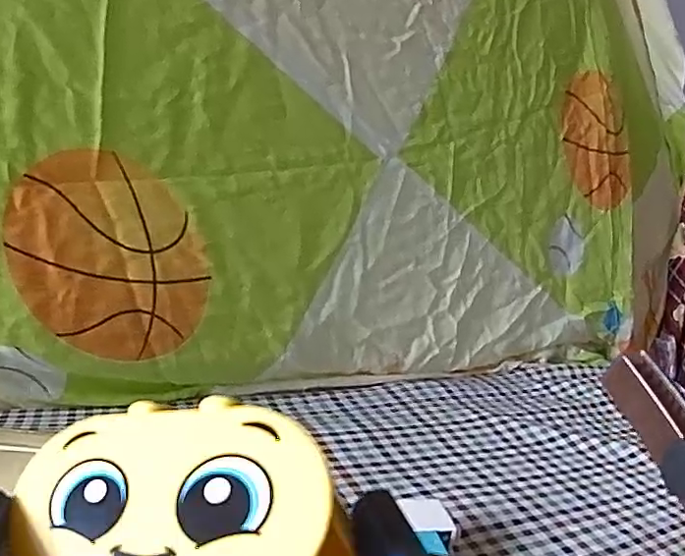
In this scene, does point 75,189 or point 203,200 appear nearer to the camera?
point 75,189

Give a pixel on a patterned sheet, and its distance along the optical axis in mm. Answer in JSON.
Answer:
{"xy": [103, 68], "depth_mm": 385}

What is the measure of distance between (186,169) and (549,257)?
0.404 metres

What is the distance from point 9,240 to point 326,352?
278 millimetres

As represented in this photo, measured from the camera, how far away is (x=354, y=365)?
54.1 cm

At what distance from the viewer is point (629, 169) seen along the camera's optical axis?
681 mm

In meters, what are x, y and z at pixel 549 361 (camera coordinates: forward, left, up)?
(0.656, -0.241, -0.088)

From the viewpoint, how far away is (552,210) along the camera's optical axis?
62.8 centimetres

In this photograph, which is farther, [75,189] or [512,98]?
[512,98]

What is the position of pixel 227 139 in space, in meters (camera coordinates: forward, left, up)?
(0.441, 0.083, 0.105)

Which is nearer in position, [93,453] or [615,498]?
[93,453]

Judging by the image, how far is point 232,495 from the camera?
93mm

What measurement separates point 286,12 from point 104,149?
7.31 inches

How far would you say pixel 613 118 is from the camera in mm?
658

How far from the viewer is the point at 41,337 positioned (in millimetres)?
392

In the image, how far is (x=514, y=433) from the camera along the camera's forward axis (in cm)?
47.6

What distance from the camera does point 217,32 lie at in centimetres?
42.5

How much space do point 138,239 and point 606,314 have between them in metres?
0.546
